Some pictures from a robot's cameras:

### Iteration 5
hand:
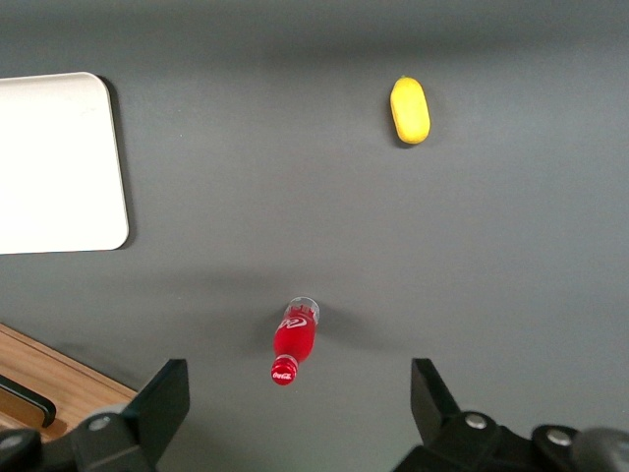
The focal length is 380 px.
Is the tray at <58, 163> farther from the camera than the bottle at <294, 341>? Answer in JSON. {"value": true}
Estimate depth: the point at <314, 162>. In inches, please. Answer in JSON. {"value_in": 22.0}
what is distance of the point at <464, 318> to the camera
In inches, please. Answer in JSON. {"value_in": 23.1}

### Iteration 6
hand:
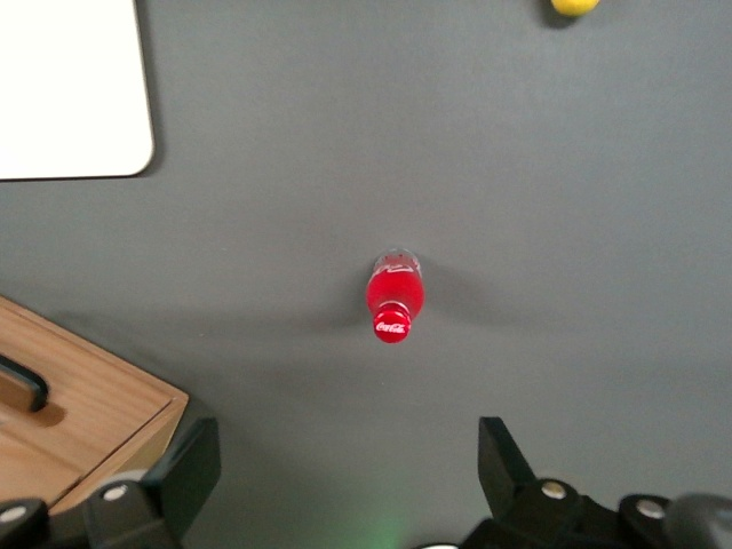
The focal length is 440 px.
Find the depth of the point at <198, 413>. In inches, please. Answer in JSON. {"value_in": 22.0}
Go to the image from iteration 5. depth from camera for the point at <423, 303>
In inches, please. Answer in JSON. {"value_in": 23.1}

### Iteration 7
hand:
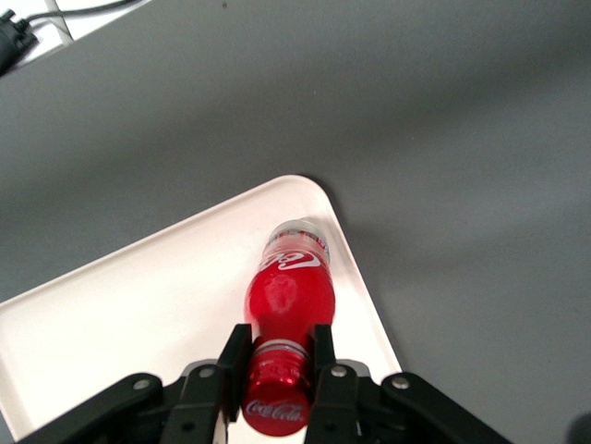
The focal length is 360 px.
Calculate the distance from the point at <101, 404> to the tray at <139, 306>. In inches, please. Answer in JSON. {"value_in": 10.2}
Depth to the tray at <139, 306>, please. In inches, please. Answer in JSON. {"value_in": 13.1}
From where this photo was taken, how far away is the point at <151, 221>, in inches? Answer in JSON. {"value_in": 12.9}
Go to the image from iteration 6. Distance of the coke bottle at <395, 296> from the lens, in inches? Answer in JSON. {"value_in": 13.7}
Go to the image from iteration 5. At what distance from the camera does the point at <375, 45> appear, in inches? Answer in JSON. {"value_in": 20.7}

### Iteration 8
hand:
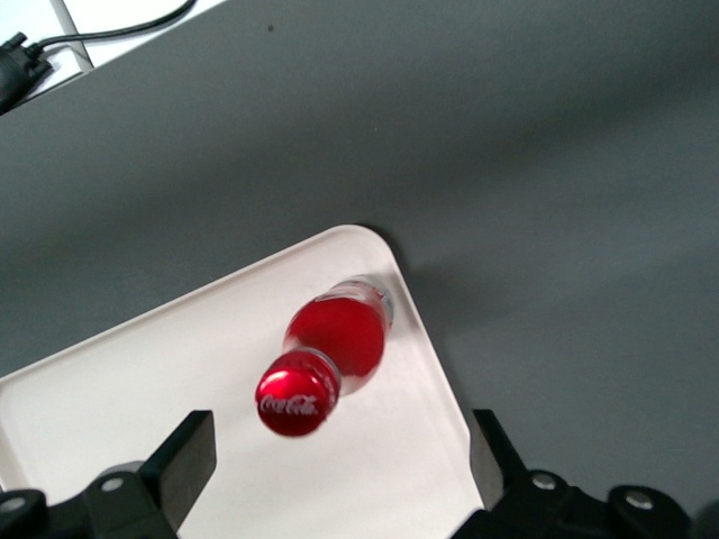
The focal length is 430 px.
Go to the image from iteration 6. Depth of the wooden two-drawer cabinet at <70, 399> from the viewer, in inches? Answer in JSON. {"value_in": 17.8}
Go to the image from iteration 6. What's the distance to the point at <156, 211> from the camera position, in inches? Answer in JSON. {"value_in": 19.8}
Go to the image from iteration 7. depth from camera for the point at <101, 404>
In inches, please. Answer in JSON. {"value_in": 3.7}
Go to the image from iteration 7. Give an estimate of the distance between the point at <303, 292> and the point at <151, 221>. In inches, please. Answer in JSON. {"value_in": 8.4}
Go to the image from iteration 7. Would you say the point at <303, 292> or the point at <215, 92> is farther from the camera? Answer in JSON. {"value": "point at <215, 92>"}
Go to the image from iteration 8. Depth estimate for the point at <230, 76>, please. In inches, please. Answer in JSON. {"value_in": 13.0}
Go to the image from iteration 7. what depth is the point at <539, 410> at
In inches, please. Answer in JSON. {"value_in": 12.2}
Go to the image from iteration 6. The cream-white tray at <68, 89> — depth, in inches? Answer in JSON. {"value_in": 18.8}
